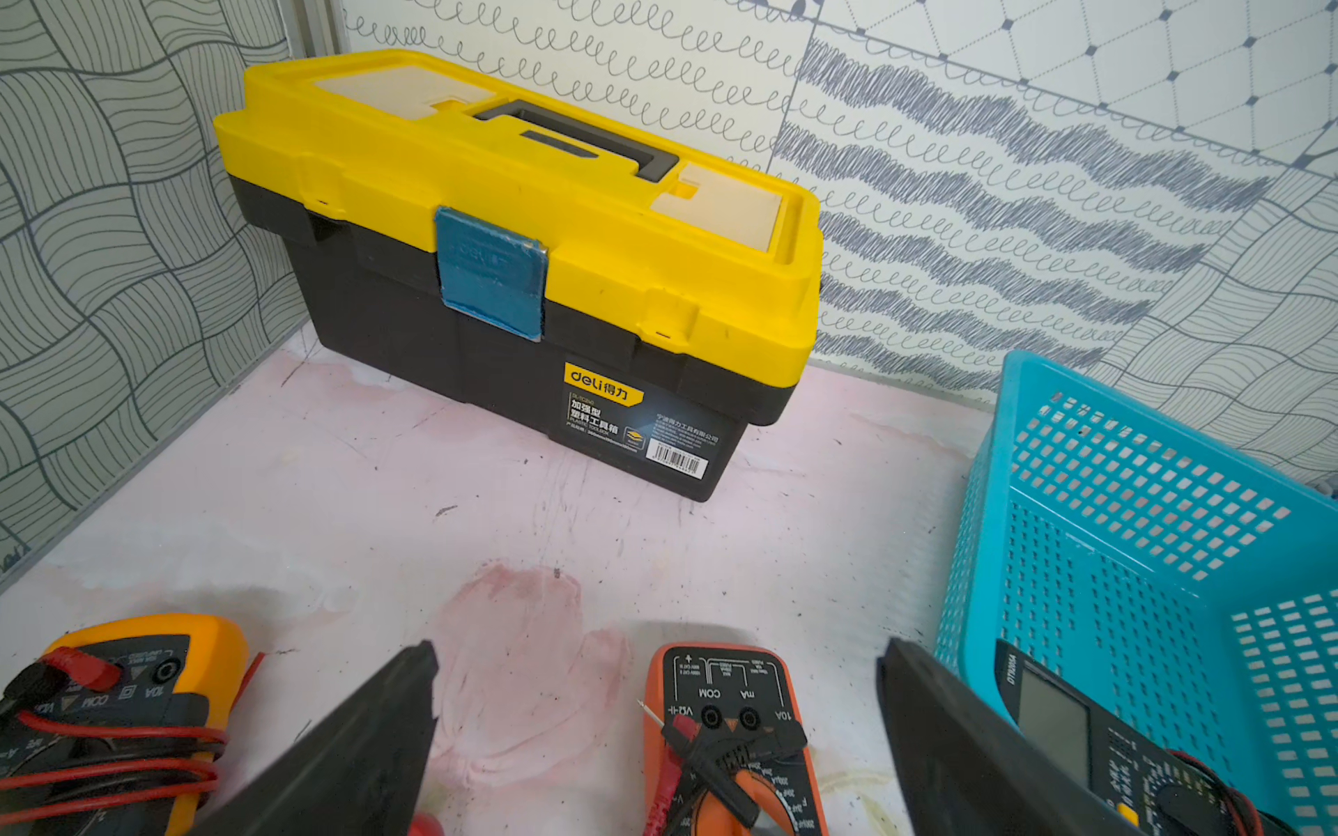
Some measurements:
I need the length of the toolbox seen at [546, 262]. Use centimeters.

My estimate is 34.6 cm.

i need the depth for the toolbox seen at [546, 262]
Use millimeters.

About 246 mm.

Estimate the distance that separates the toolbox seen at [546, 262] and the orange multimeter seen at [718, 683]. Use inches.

Close to 8.6 in.

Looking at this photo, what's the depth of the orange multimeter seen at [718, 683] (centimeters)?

That's 23.5 cm.

